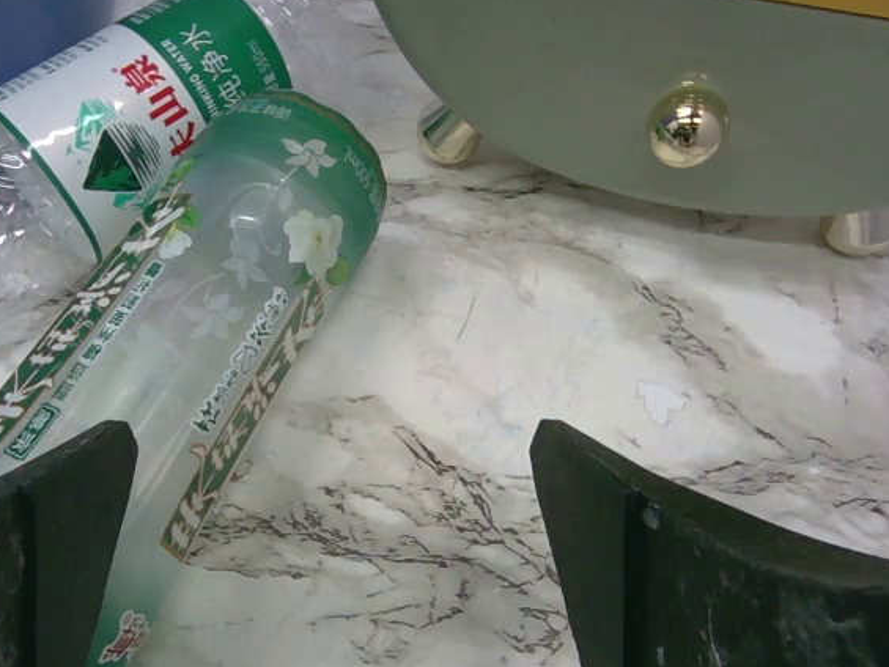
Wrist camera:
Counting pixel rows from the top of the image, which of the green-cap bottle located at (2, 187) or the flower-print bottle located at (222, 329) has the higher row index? the flower-print bottle
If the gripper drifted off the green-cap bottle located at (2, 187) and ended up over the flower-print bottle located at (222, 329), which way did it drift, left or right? right
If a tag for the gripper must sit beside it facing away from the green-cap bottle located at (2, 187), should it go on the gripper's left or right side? right
